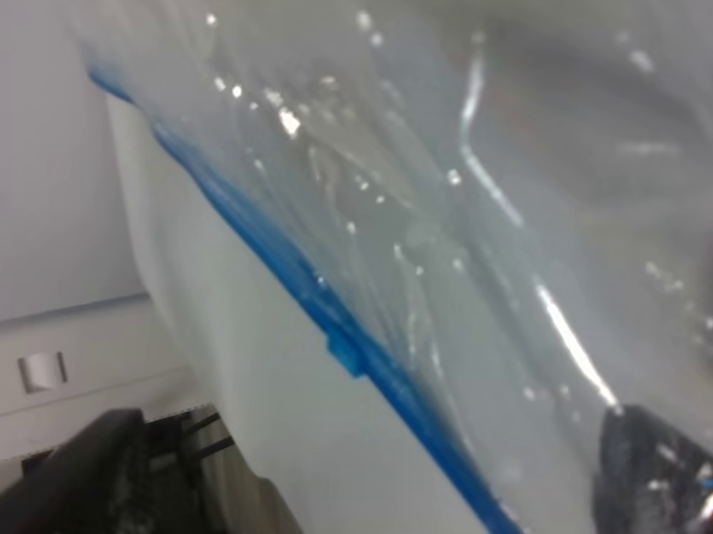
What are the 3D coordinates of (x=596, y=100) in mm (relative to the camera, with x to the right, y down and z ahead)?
(44, -31, 137)

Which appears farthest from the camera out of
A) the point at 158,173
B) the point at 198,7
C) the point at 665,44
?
the point at 158,173

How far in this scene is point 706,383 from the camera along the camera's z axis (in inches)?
5.16

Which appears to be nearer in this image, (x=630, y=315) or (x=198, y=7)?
(x=630, y=315)

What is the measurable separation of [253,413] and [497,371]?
0.26 meters

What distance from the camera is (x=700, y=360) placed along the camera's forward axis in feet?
0.43

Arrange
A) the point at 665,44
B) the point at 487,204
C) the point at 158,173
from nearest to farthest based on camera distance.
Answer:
the point at 665,44, the point at 487,204, the point at 158,173

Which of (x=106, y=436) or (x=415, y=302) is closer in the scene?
(x=106, y=436)

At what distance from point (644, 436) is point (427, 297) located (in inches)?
4.48

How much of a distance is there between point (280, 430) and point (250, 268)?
0.09 meters

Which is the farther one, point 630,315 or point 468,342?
point 468,342

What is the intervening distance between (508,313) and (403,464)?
0.09 meters

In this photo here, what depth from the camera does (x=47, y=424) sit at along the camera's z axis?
132.5 cm

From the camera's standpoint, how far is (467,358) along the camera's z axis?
202mm

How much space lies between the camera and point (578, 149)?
0.14m

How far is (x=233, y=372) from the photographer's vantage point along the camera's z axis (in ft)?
1.46

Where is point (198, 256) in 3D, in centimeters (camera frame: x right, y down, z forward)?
(-9.8, -0.6, 45.9)

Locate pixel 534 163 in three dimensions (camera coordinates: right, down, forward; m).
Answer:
(0.038, -0.022, 0.158)

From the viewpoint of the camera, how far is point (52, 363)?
50.11 inches

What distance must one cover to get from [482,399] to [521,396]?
16 mm

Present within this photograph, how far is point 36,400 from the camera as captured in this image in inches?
51.00

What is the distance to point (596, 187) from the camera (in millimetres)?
143

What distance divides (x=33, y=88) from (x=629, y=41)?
0.66 m
